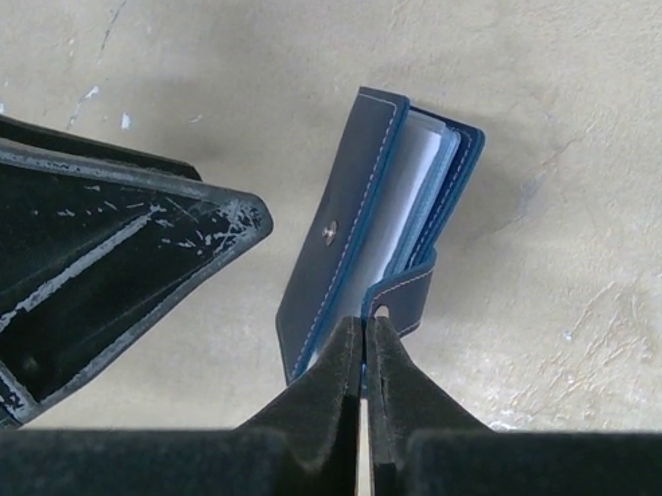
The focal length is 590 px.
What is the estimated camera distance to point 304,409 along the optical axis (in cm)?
8.6

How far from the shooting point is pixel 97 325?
155 millimetres

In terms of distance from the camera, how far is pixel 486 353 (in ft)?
0.822

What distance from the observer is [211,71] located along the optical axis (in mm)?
268

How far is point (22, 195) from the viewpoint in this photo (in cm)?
14.1

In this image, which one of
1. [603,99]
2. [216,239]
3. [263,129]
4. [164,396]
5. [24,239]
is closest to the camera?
[24,239]

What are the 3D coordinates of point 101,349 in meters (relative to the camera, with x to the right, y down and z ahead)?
(-0.058, 0.026, 0.152)

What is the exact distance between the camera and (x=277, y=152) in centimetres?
26.4

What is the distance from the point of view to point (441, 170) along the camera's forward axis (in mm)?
180

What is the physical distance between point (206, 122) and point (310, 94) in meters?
0.051

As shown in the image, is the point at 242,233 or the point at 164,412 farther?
the point at 164,412

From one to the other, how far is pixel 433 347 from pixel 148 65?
0.183 metres

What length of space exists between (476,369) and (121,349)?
6.18 inches

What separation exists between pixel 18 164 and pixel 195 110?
145mm

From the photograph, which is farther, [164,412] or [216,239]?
[164,412]

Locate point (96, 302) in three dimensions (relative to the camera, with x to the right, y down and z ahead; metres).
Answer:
(-0.060, 0.014, 0.154)

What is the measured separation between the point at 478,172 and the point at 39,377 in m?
0.175

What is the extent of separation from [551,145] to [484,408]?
117mm

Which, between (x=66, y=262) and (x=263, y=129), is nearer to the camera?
(x=66, y=262)

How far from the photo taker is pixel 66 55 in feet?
0.942

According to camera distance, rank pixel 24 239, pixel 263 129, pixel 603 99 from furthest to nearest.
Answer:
pixel 263 129
pixel 603 99
pixel 24 239

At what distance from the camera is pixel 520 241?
24.0 cm

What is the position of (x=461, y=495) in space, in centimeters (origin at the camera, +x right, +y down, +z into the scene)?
(0.7, 1.4, 3.1)
